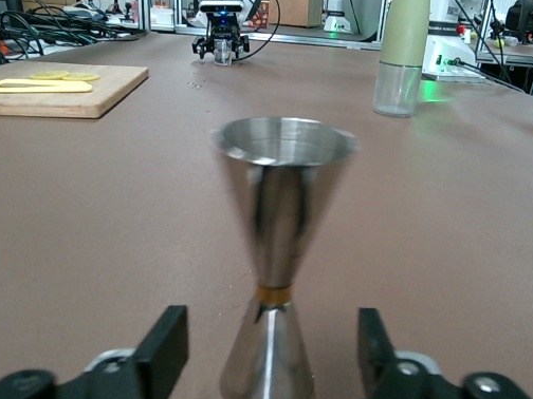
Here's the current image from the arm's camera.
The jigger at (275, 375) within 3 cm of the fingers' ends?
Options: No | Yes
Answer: Yes
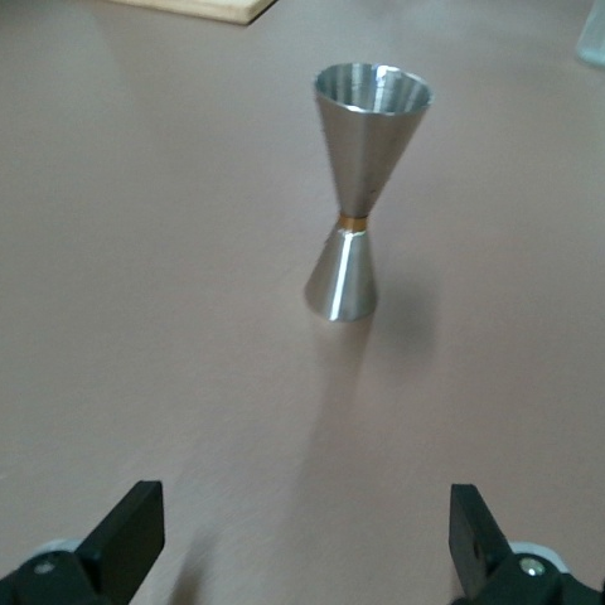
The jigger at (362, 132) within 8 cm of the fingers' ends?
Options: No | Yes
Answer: No
